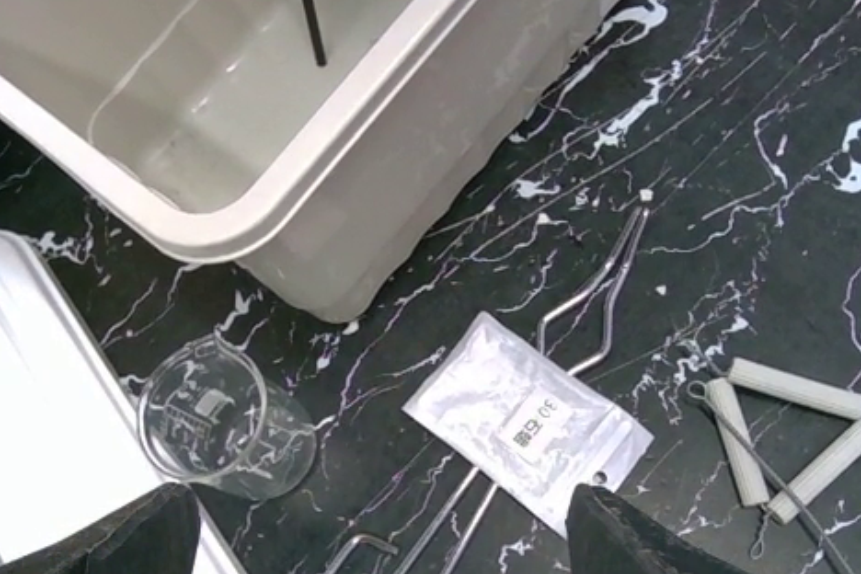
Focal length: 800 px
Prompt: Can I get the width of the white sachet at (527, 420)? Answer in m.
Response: 0.058 m

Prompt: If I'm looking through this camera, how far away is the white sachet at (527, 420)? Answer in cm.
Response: 34.9 cm

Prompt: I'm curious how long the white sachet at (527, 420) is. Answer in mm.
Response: 88 mm

